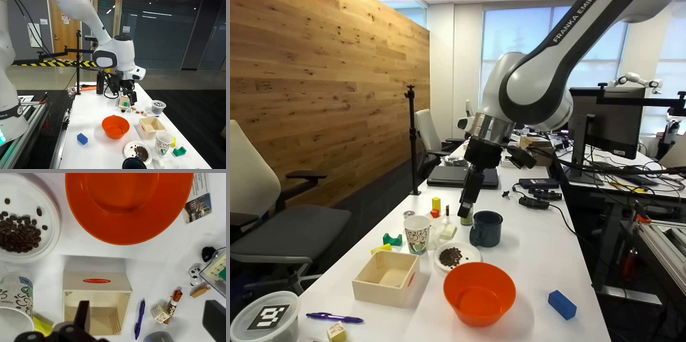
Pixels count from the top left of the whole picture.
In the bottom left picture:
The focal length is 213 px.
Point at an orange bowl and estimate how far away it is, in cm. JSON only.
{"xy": [127, 227], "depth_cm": 34.4}
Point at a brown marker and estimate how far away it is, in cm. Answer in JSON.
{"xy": [174, 303], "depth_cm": 50.3}
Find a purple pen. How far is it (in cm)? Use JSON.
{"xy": [140, 318], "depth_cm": 52.7}
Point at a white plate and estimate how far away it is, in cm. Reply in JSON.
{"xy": [47, 242], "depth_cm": 37.3}
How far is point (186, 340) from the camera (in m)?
0.63
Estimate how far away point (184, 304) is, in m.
0.53
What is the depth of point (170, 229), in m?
0.39
